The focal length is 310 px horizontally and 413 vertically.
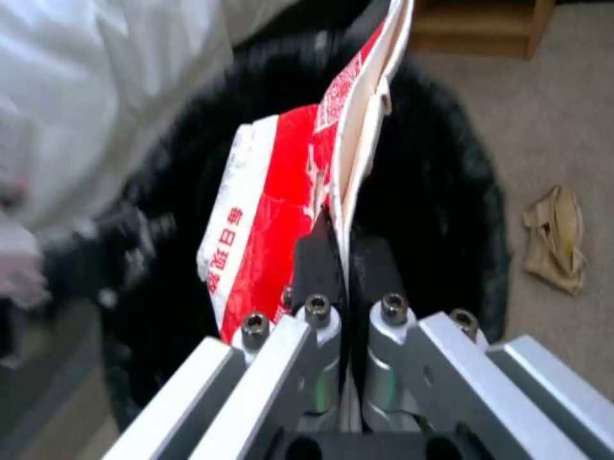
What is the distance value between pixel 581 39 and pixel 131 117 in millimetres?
1207

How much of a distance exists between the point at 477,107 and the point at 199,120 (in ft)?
2.81

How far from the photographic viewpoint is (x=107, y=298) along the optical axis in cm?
18.6

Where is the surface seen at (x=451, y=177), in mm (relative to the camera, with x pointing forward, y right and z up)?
(194, 89, 25)

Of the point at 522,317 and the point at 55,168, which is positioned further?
the point at 522,317

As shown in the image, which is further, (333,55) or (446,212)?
(333,55)

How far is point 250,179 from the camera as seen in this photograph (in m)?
0.17

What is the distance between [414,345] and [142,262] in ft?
0.65

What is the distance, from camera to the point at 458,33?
1.03 m

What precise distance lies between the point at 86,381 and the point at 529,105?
1.18 metres

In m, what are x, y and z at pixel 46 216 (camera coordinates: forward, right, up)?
(0.439, -0.370, 0.015)

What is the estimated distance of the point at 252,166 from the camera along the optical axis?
176 millimetres

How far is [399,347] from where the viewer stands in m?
0.09

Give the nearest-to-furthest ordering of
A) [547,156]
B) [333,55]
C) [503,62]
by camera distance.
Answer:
[333,55], [547,156], [503,62]

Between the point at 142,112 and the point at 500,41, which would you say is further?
the point at 500,41

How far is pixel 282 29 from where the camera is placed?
2.416 feet

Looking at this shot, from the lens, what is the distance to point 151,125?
1.746ft

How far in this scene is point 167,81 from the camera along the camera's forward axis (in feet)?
1.72

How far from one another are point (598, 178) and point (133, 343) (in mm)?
848

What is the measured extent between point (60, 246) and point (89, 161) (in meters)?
0.36

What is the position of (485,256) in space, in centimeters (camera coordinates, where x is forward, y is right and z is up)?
(16.4, 9.3, -1.0)

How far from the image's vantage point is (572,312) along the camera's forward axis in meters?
0.51

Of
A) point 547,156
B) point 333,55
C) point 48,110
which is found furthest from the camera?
point 547,156
